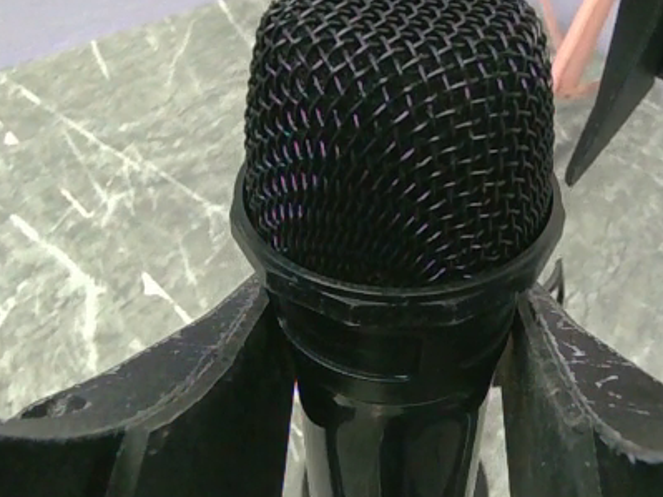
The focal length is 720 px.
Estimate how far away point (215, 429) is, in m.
0.085
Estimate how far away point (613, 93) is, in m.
0.327
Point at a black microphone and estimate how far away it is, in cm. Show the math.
Location: (394, 206)
Opposite edges: (260, 271), (538, 276)
Size in pixels = sqrt((538 - 260)**2 + (276 - 271)**2) = 278 px
Physical size ~ 3.9 cm
Distance from the camera = focal length * physical size / size in pixels = 720 * 3.9 / 278 = 10.1 cm
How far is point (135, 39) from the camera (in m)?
0.713
